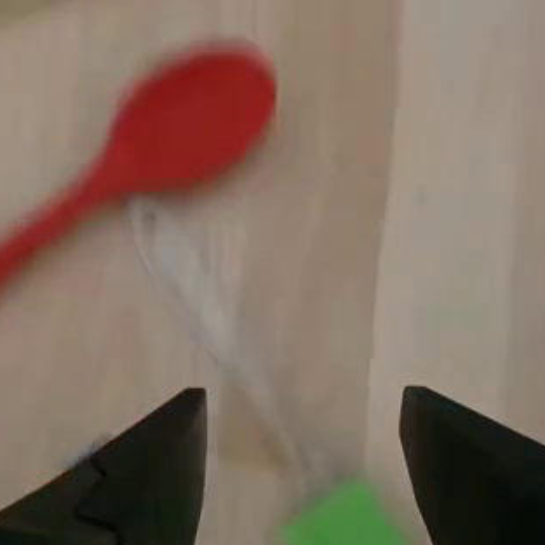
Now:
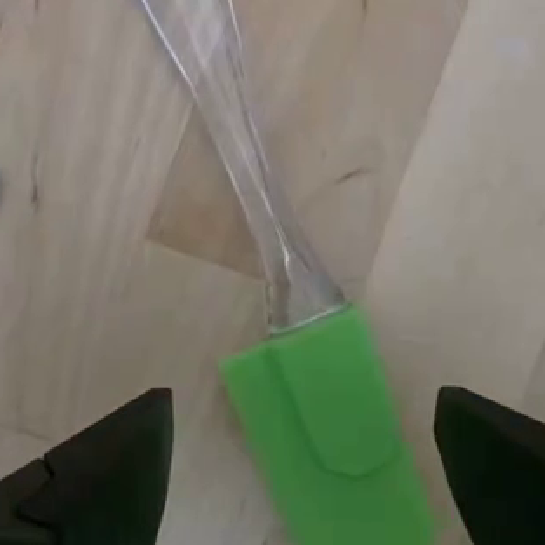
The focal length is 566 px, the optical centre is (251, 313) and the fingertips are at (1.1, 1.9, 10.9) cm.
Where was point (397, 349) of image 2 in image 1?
[397, 500]
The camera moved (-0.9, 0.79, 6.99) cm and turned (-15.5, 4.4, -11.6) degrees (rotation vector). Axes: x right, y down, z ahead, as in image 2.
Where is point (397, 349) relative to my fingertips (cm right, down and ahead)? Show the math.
Match in image 1: (397, 500)
Lens distortion: small
Corrected for the turn = (397, 500) rotated by (15.5, -4.4, 11.6) degrees = (322, 359)
Shift in x = 322 - 397 = -75 px
Pixels from centre = 322 - 251 = 71 px
Depth = (focal length * move right - pixels from centre * move ahead) / shift = (566 * (-0.9) - 71 * 6.99) / (-75) = (-509.4 - 496.29) / (-75) = -1005.69 / (-75) = 13.4 cm
Right of the camera = (x - centre x) * depth / focal length = (397 - 251) * 13.4 / 566 = 3.5 cm
Down from the camera = (y - centre y) * depth / focal length = (349 - 313) * 13.4 / 566 = 0.9 cm
From the fingertips = (right, down, depth) - fingertips = (3.5, 0.9, 13.4) - (1.1, 1.9, 10.9) = (2.4, -1.0, 2.5) cm
Between the fingers? no
